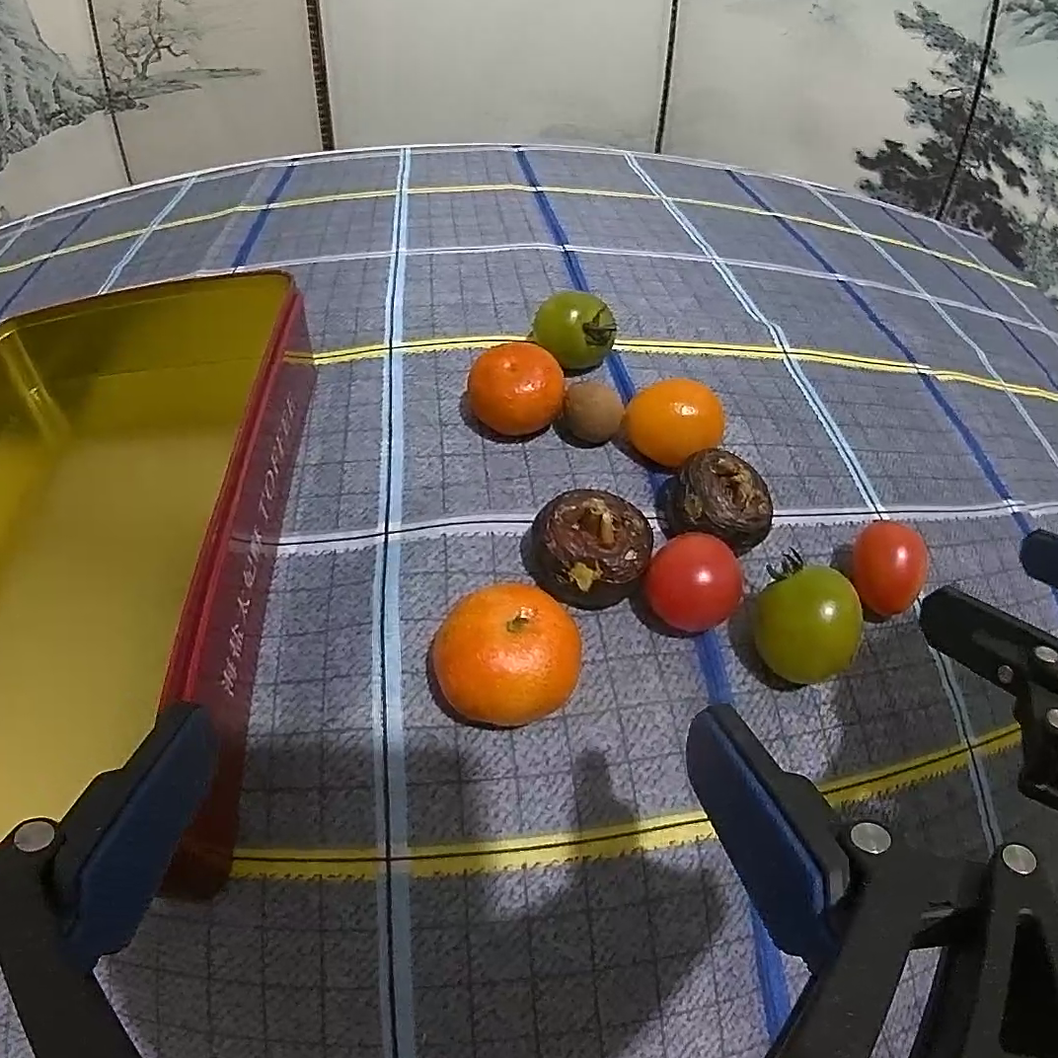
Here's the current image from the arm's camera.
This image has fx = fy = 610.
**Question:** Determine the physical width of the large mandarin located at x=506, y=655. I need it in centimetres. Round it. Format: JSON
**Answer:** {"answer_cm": 4}

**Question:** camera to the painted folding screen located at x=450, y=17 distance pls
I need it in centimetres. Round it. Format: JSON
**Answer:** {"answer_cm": 60}

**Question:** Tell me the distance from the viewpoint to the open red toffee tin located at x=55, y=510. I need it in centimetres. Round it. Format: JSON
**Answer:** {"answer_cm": 22}

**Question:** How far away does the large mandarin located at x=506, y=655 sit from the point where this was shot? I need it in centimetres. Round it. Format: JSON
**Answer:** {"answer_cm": 15}

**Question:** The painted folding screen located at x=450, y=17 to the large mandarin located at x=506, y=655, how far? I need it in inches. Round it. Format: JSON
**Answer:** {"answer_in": 34}

